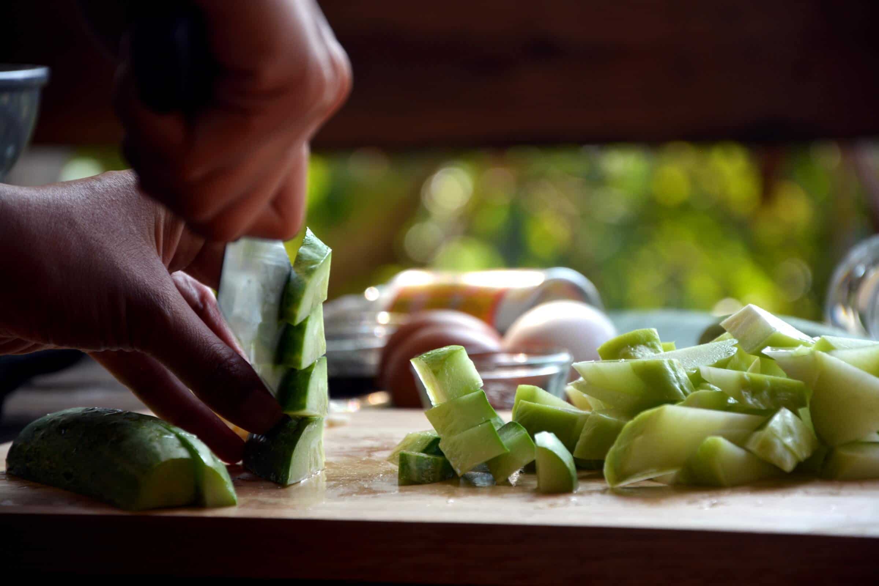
- I need the width of the egg seen at 424,344. In m, please. Answer in a sentence.
- The egg seen at 424,344 has a width of 0.037 meters.
- Do you think the small glass bowl seen at 515,374 or the cucumber half with dark skin seen at 121,460 is closer to the camera? Answer in a sentence.
- Between the small glass bowl seen at 515,374 and the cucumber half with dark skin seen at 121,460, the one that comes first in depth is the cucumber half with dark skin.
- Compute the real length of the egg seen at 424,344. In m, please. Answer in a sentence.
- Measured along its longest side, the egg seen at 424,344 is about 0.061 meters.
